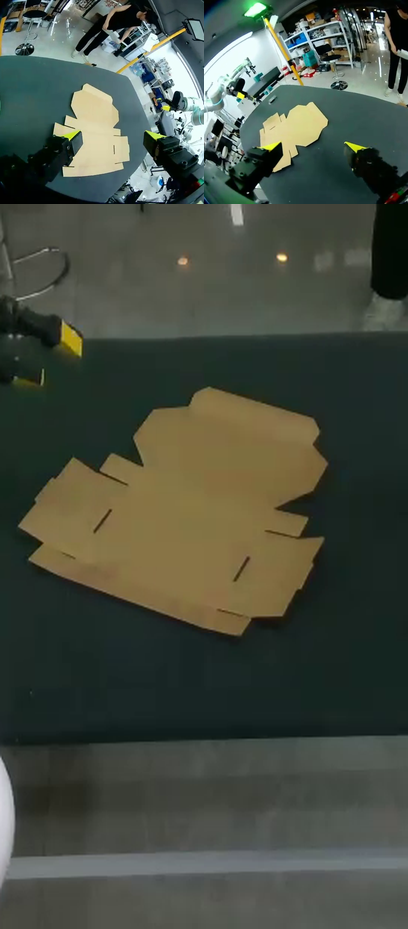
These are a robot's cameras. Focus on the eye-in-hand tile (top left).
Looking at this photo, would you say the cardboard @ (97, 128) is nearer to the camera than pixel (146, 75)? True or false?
True.
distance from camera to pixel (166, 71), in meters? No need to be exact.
About 3.61 m.
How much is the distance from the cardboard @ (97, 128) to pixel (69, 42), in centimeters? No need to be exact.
About 212 cm.
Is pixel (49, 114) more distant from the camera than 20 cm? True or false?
True.
